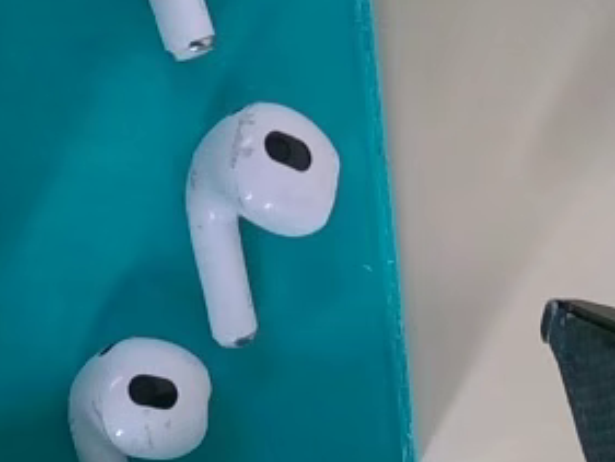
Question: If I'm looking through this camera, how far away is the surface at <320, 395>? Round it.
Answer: 14 centimeters

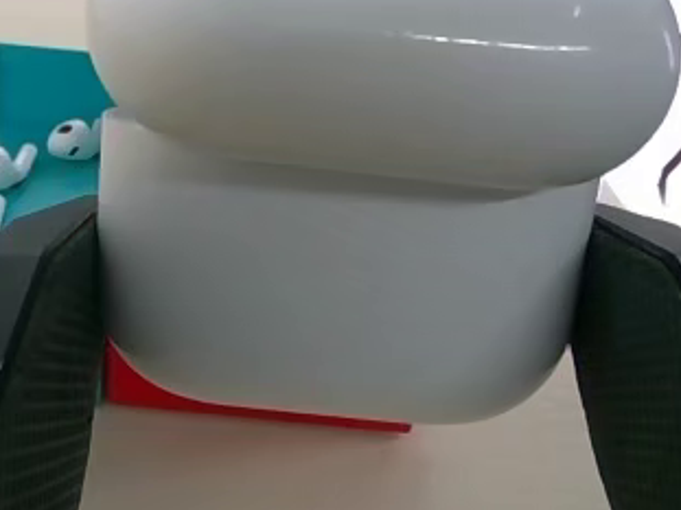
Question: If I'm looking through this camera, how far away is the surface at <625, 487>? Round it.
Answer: 9 centimeters

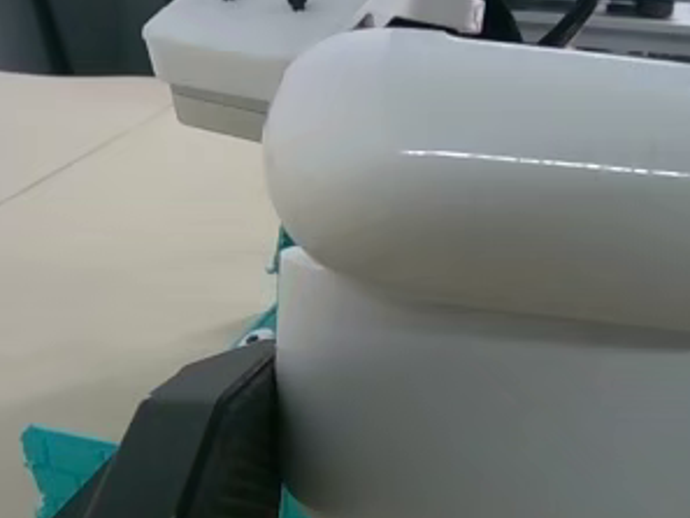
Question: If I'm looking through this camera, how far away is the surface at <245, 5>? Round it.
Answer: 25 centimeters

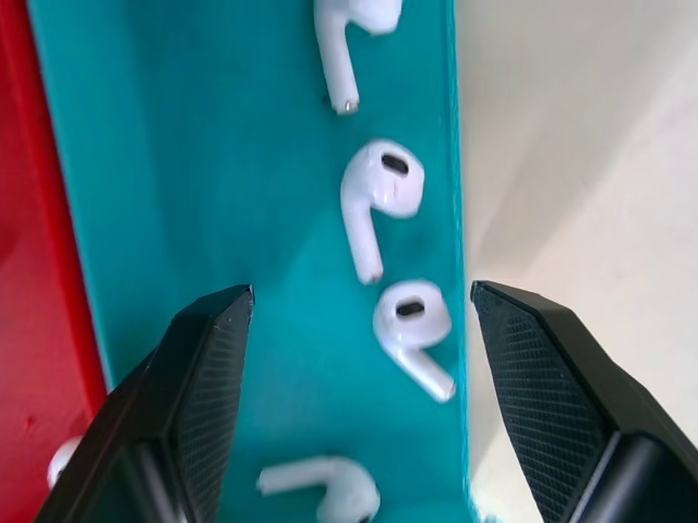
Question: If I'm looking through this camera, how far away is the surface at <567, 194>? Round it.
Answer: 11 centimeters

